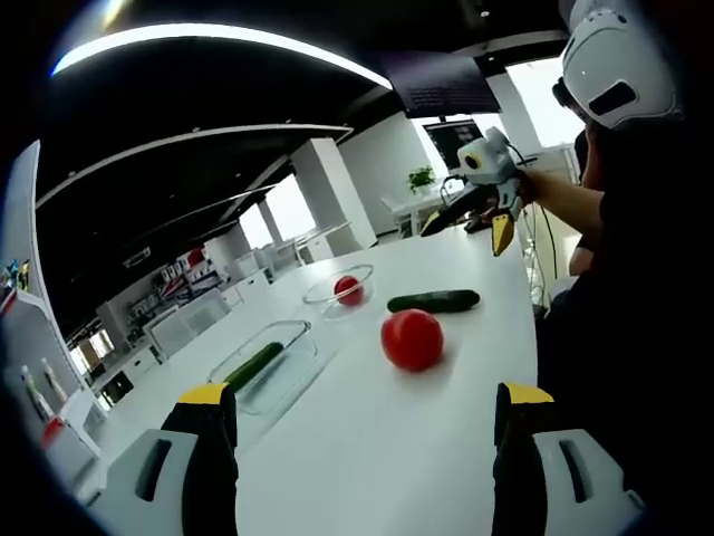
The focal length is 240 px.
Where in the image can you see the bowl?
(318,299)

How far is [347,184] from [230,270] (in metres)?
2.79

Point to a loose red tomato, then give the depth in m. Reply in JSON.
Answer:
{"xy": [412, 340], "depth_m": 0.240}

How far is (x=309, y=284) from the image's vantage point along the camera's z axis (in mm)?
894

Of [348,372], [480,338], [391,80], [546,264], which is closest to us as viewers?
[480,338]

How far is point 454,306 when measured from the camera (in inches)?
12.93

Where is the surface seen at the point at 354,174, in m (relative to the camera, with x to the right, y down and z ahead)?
(-0.258, -2.286, 5.249)

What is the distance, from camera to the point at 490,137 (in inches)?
10.33

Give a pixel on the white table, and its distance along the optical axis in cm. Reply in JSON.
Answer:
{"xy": [368, 458], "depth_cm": 16.7}

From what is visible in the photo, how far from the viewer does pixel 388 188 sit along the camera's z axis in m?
4.98

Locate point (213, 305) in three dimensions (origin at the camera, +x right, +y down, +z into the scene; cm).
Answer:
(-76.5, 17.1, 100.4)

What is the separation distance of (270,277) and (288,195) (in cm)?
355.7

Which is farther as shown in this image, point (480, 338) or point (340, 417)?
point (480, 338)

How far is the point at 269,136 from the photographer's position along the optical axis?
3.37 metres

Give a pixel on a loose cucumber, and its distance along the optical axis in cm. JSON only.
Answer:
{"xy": [435, 300], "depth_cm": 34.7}

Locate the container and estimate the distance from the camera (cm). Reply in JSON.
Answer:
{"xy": [289, 374], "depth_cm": 35.3}

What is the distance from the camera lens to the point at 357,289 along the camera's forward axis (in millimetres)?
452

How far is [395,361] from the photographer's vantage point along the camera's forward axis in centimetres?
24.9

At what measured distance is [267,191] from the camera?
5.76 m

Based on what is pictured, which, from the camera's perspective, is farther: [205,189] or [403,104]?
[205,189]

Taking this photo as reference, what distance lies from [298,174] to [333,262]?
3.98 metres

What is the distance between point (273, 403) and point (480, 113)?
1212 millimetres
